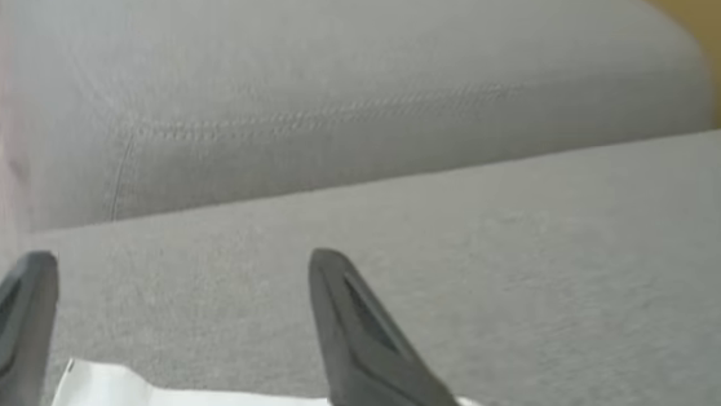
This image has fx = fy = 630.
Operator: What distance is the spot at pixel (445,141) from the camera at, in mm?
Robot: The camera is 477mm from the spot at pixel (445,141).
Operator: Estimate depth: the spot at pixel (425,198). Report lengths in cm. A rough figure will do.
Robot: 31cm.
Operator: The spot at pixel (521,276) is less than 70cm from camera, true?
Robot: Yes
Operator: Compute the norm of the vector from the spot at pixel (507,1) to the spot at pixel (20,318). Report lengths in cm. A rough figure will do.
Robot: About 55cm apart.
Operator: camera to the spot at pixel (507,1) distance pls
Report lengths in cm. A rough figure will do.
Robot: I'd estimate 57cm.
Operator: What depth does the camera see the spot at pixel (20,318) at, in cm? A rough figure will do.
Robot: About 8cm.
